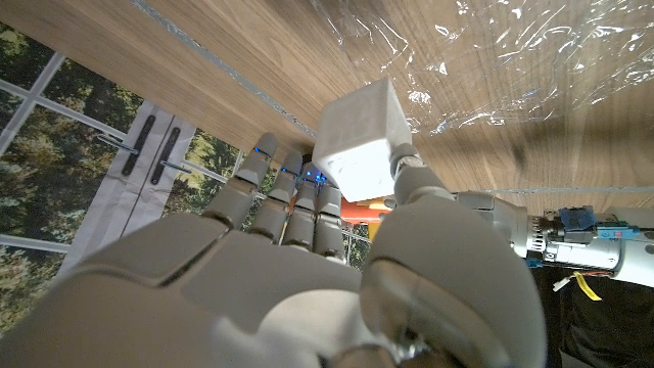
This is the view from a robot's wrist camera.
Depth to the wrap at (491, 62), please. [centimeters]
22.4 centimeters, roughly.
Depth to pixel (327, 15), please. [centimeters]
21.8 centimeters, roughly.
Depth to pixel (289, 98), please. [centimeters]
35.0 centimeters, roughly.
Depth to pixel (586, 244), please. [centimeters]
24.3 centimeters, roughly.
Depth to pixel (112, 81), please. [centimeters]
42.2 centimeters, roughly.
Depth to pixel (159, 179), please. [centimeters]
47.3 centimeters, roughly.
